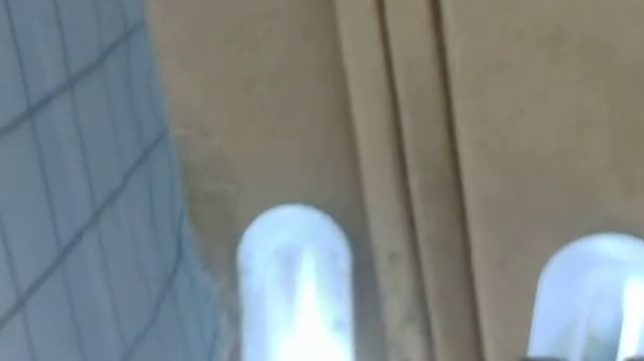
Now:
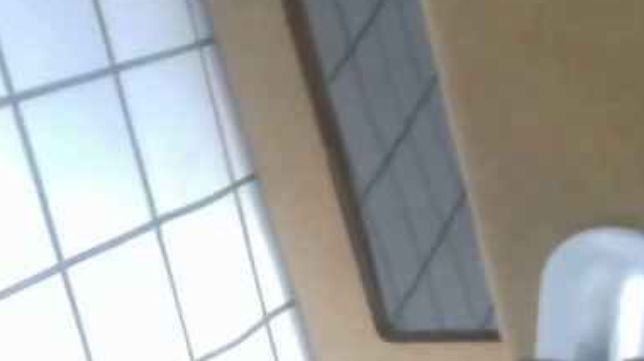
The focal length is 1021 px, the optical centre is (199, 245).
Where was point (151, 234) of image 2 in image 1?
out of view
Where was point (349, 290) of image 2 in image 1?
out of view
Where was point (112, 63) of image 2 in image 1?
out of view
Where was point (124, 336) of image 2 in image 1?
out of view
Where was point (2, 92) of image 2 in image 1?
out of view
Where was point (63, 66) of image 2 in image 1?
out of view
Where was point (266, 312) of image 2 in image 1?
out of view
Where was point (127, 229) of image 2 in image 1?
out of view
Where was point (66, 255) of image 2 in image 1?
out of view
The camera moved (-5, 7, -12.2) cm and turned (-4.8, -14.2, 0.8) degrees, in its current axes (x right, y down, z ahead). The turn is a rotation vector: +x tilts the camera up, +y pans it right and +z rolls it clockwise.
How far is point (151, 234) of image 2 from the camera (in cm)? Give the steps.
Match in image 1: out of view, so can't triangulate
Estimated depth ≈ 32.4 cm
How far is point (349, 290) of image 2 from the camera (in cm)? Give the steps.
Match in image 1: out of view, so can't triangulate
Estimated depth ≈ 35.3 cm
